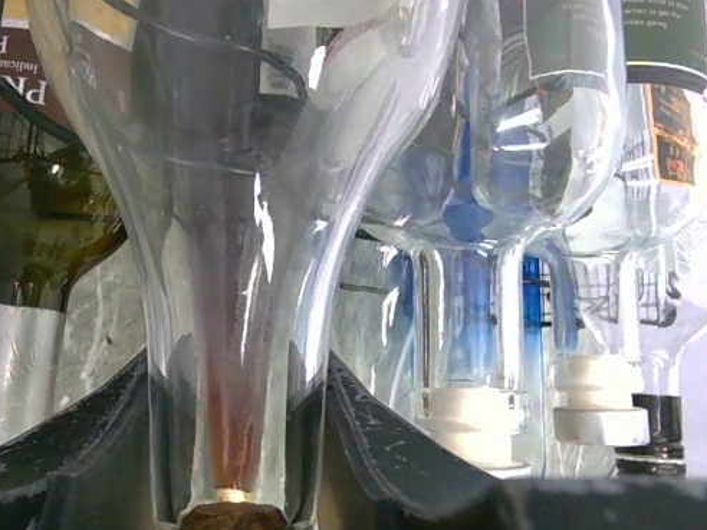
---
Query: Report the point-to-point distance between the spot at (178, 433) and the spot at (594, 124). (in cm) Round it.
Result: 14 cm
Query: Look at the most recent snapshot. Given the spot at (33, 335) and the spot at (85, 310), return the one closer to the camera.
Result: the spot at (33, 335)
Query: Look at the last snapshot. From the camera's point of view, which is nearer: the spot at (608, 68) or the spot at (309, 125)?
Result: the spot at (309, 125)
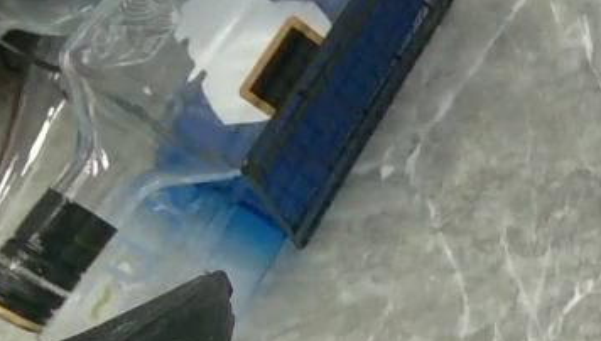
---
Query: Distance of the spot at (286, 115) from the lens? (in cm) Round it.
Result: 32 cm
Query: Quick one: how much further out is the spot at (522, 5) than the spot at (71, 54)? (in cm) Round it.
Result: 17 cm
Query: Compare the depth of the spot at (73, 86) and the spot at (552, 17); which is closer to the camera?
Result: the spot at (73, 86)
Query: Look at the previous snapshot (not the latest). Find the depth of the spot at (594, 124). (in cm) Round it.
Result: 18 cm
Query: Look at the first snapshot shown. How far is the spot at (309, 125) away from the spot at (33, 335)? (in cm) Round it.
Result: 12 cm
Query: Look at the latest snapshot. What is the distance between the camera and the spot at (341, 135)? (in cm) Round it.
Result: 41 cm
